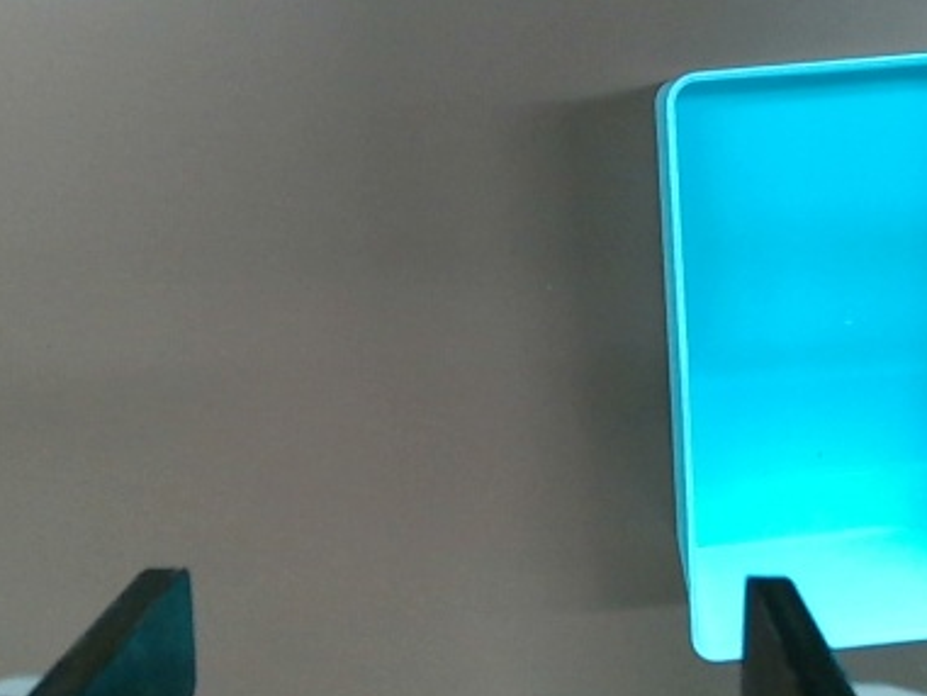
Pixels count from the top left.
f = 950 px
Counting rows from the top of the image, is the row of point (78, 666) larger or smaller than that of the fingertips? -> larger
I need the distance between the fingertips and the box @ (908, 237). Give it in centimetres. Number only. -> 43.4
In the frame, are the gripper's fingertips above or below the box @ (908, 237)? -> below
